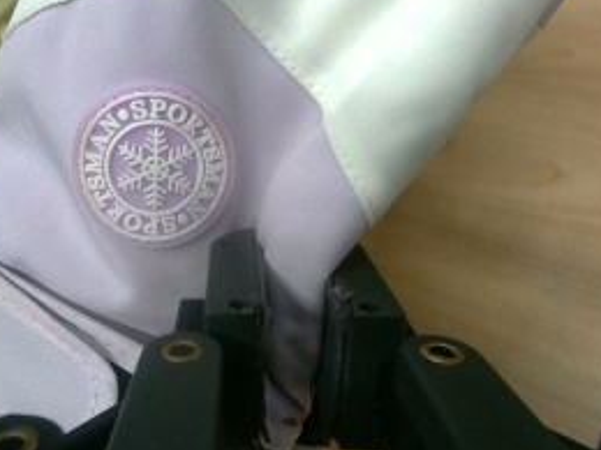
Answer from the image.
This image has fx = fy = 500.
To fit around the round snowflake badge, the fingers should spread 2.7 cm.
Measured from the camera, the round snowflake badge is 9.0 cm away.
